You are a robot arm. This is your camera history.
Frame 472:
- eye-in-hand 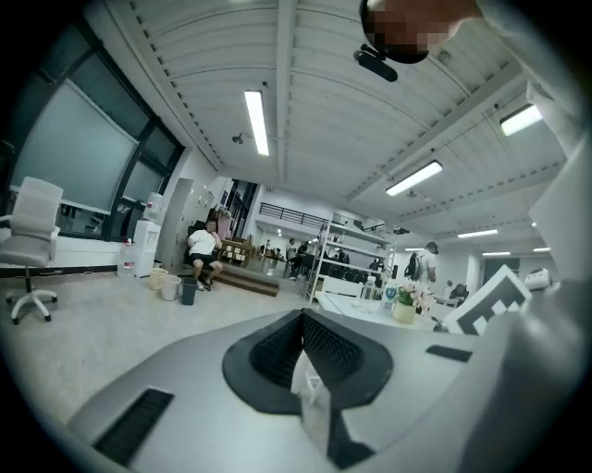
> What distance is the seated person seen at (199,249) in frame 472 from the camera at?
I'd say 2.05 m.
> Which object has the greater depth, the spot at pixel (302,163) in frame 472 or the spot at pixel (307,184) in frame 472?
My answer is the spot at pixel (307,184) in frame 472.
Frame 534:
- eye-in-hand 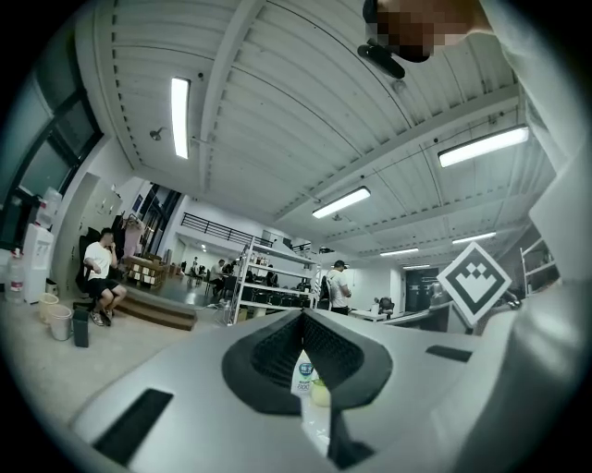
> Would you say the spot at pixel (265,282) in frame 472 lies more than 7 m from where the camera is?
no
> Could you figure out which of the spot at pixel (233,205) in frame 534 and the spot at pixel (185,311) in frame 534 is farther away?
I think the spot at pixel (233,205) in frame 534.
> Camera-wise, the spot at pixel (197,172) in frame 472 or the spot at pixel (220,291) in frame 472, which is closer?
It looks like the spot at pixel (220,291) in frame 472 is nearer.
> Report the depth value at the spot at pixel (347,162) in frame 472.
Its depth is about 2.38 m.
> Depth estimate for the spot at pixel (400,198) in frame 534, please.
Somewhere near 2.21 m.
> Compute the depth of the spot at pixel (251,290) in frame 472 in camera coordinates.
Looks like 2.73 m.
